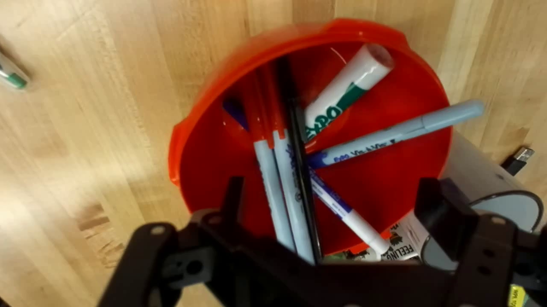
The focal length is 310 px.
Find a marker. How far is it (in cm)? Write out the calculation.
Location: (369, 65)
Edges: (333, 79), (354, 102)
Apparent size = √((354 − 333)² + (102 − 79)²) = 31 px
Actual size ≈ 1.6 cm
Distance = focal length × actual size ÷ apparent size = 310 × 1.6 ÷ 31 = 16.0 cm
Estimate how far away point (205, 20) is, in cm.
18.6
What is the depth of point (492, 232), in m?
0.108
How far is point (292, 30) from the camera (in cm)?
13.7
